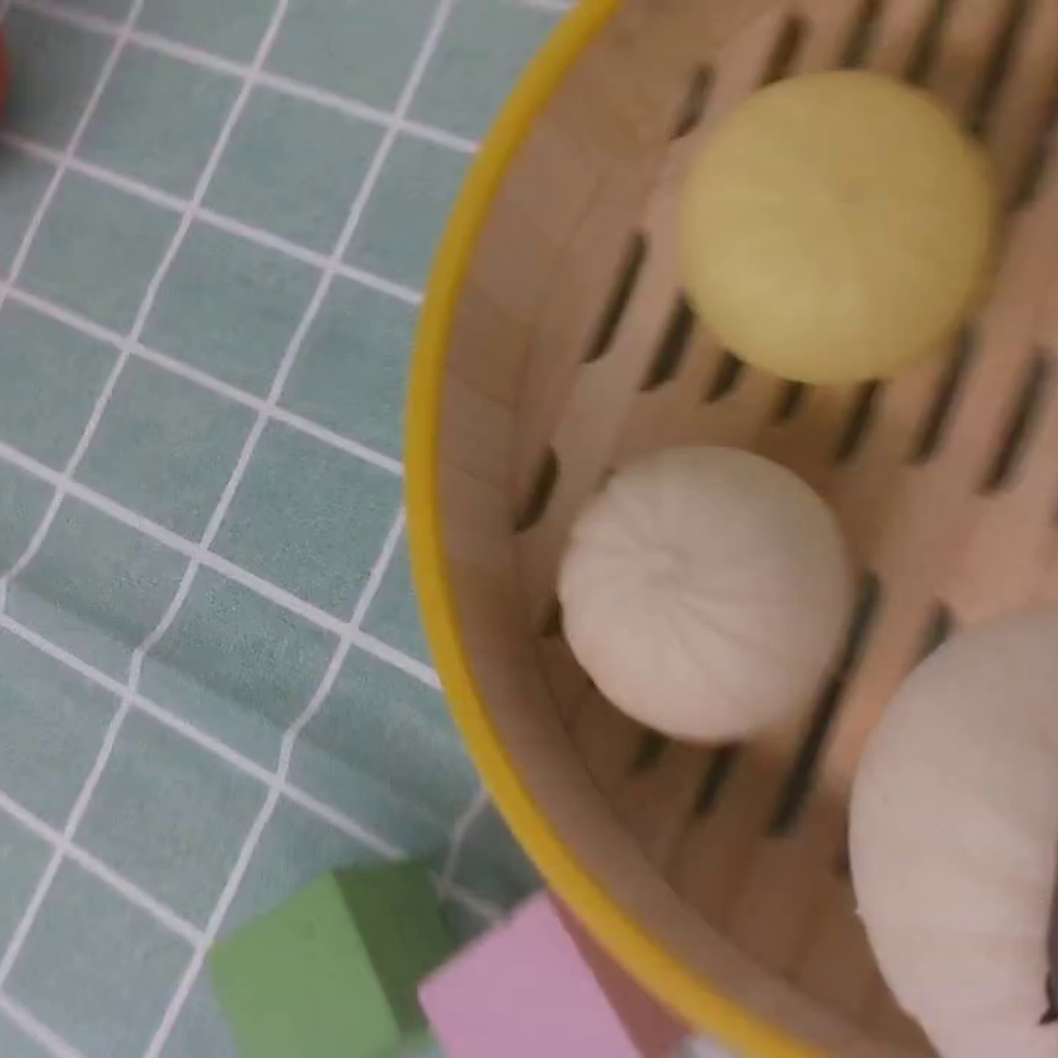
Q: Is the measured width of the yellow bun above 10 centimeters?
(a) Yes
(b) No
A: (b)
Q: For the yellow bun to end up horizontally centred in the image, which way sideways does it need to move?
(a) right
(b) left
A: (b)
